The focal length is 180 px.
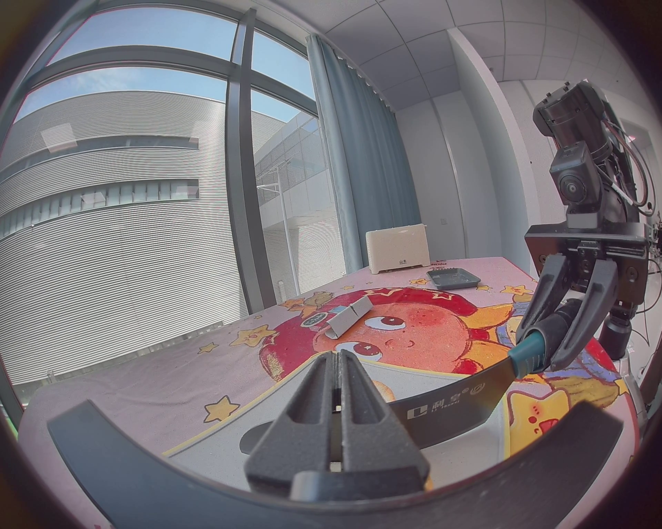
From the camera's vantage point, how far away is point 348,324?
26.8 centimetres

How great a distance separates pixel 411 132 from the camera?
2.212m

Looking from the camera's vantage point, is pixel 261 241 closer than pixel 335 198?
Yes

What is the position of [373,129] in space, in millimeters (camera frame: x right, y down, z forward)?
(422, -1326, 1480)

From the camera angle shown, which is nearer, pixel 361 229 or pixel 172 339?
pixel 172 339

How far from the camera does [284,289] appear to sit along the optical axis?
0.931 meters

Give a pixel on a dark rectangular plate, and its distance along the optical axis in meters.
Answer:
(452, 277), 0.415 meters

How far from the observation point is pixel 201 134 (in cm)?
60.5

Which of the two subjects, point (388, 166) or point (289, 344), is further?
point (388, 166)

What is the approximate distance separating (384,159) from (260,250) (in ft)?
5.145

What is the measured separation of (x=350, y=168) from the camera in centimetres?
105.4

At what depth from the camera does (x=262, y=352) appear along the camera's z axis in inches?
9.16

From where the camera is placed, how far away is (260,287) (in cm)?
68.9

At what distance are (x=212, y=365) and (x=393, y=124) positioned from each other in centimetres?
310.9

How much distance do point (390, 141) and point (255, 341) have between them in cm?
241.4

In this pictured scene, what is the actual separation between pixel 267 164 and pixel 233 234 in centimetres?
43.8

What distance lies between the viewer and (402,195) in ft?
6.219

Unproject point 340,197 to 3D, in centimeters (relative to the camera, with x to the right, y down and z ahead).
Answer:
(6.3, -39.7, 102.0)

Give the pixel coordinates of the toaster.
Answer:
[399, 248]
